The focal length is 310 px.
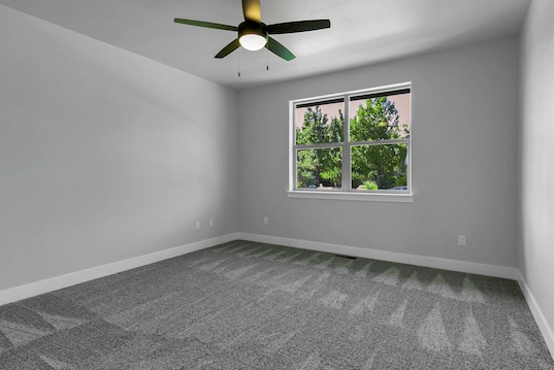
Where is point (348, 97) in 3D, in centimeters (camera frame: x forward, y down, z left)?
(463, -128, -103)

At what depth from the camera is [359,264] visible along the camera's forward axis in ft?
13.4

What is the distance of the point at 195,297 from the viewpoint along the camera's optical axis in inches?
116

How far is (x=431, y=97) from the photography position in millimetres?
3978

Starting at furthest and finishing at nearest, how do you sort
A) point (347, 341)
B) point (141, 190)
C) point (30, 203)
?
point (141, 190)
point (30, 203)
point (347, 341)

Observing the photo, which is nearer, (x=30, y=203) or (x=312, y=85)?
(x=30, y=203)

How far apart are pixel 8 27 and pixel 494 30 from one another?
4731mm

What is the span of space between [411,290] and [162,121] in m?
3.62

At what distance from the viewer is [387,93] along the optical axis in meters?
4.38

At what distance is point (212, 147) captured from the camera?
503cm

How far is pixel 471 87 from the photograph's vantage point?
3739 mm

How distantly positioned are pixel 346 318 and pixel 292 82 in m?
3.64

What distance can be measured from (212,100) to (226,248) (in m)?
2.39

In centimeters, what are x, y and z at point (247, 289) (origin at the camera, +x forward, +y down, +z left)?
(318, 107, 31)

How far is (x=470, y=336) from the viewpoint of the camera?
7.61 ft

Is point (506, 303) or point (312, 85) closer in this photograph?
point (506, 303)

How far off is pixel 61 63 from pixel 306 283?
11.3 ft

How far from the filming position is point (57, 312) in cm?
254

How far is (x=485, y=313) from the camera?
2696mm

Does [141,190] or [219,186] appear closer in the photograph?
[141,190]

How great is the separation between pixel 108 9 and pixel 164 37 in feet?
2.15

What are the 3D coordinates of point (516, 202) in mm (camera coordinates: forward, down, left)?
(3563, 192, -2601)

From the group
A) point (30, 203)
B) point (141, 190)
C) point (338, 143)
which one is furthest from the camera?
point (338, 143)
